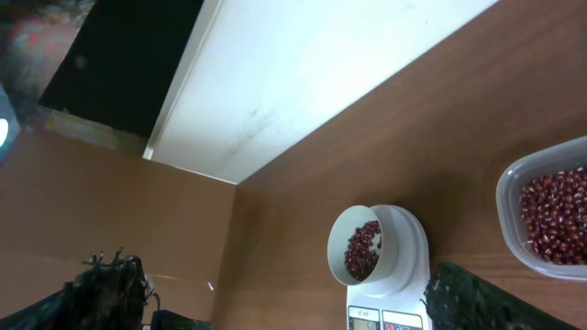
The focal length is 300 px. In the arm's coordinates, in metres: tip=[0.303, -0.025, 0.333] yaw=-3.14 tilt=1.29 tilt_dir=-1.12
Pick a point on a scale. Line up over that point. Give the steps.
Scale: pixel (386, 307)
Going straight down, the gripper lands: right of the image
Offset right in the image ≈ -0.238 m
Offset up in the image ≈ 0.056 m
Image right, in the arm's axes = (cos(yaw), sin(yaw)) = (cos(-3.14), sin(-3.14)) = (-1.000, -0.002)
Image up, in the arm's axes = (-sin(yaw), cos(yaw)) = (0.002, -1.000)
Move = offset right × image right + offset up × image up = -0.238 × (-1.000, -0.002) + 0.056 × (0.002, -1.000) = (0.238, -0.056) m
New position = tip + move = (0.303, -0.025) + (0.238, -0.056) = (0.541, -0.081) m
Distance to move = √(0.238² + (-0.056)²) = 0.244 m
Already lined up (within 0.02 m)? 0.244 ≥ 0.02, so no
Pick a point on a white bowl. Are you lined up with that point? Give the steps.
White bowl: pixel (358, 214)
Going straight down, the gripper lands: right of the image
Offset right in the image ≈ -0.227 m
Offset up in the image ≈ 0.188 m
Image right, in the arm's axes = (cos(yaw), sin(yaw)) = (cos(-3.14), sin(-3.14)) = (-1.000, -0.002)
Image up, in the arm's axes = (-sin(yaw), cos(yaw)) = (0.002, -1.000)
Move = offset right × image right + offset up × image up = -0.227 × (-1.000, -0.002) + 0.188 × (0.002, -1.000) = (0.227, -0.188) m
New position = tip + move = (0.303, -0.025) + (0.227, -0.188) = (0.530, -0.213) m
Distance to move = √(0.227² + (-0.188)²) = 0.295 m
Lined up (within 0.02 m)? 0.295 ≥ 0.02, so no
